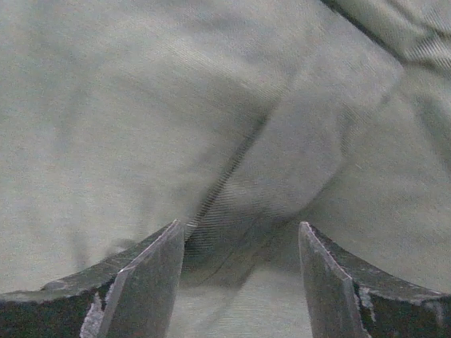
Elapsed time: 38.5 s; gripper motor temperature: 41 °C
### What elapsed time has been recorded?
38.5 s

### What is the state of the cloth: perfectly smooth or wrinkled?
Wrinkled, with raised folds

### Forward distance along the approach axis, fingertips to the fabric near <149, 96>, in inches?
2

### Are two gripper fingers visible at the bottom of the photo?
Yes, two gripper fingers are visible there.

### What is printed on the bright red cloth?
The cloth is grey, not bright red.

